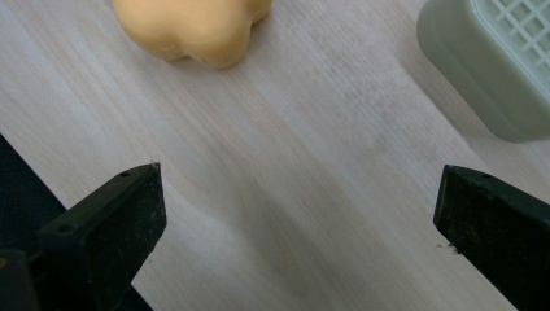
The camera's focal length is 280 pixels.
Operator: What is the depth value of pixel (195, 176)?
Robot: 5.4 inches.
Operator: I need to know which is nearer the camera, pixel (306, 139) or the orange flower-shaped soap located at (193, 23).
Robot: The orange flower-shaped soap located at (193, 23).
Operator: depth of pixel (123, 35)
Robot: 5.3 inches.
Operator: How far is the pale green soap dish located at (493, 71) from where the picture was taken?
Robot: 4.5 inches.
